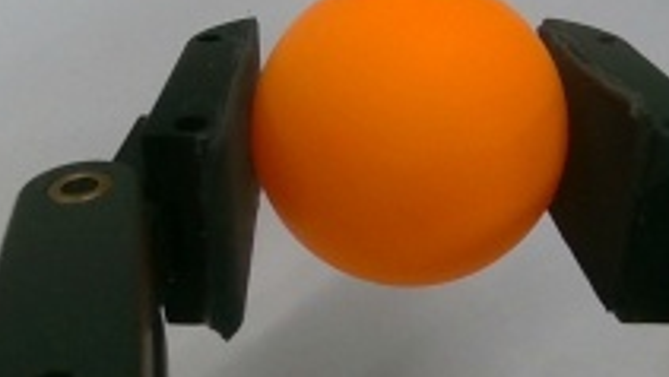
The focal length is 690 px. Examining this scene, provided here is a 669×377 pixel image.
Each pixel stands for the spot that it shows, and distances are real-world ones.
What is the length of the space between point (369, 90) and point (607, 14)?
139 mm

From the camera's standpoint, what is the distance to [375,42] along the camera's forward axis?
0.299ft

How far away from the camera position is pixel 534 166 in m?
0.094

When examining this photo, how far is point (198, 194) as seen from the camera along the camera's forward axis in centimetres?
8.2

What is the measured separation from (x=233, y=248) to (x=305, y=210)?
1.4cm

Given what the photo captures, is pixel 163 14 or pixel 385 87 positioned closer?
pixel 385 87

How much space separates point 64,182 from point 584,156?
6.8 centimetres

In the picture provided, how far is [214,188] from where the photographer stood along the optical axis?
0.082 m

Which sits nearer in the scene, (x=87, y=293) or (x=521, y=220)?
(x=87, y=293)

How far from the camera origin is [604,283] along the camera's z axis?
0.301 feet

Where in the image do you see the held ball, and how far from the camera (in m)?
[407,128], 0.089 m

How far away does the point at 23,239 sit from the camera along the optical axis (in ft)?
0.228

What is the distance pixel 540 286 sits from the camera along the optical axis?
0.519 feet

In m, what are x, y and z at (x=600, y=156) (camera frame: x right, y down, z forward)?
(0.036, -0.004, 0.091)

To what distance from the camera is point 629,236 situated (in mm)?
85

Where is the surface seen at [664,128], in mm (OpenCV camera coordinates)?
(39, -7, 79)

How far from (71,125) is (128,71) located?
20 millimetres

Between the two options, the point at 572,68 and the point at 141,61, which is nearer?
the point at 572,68
